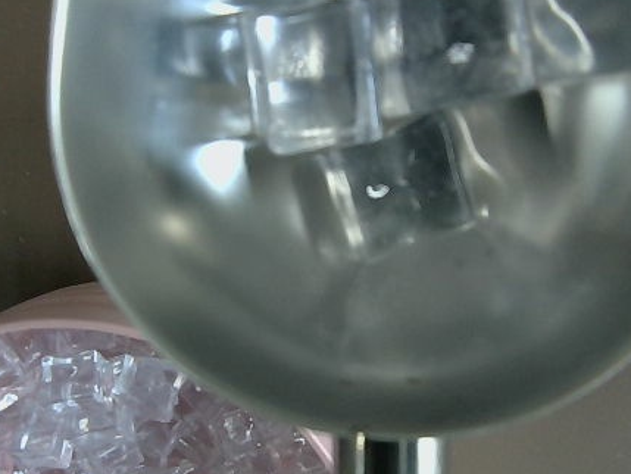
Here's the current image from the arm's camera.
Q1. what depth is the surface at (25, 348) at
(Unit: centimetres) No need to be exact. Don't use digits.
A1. Twenty-seven centimetres

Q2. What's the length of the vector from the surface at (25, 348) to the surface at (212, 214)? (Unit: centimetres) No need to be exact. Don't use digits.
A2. Twenty centimetres

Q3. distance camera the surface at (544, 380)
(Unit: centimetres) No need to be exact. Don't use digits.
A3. Ten centimetres

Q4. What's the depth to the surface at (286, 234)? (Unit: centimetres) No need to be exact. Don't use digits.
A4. Ten centimetres

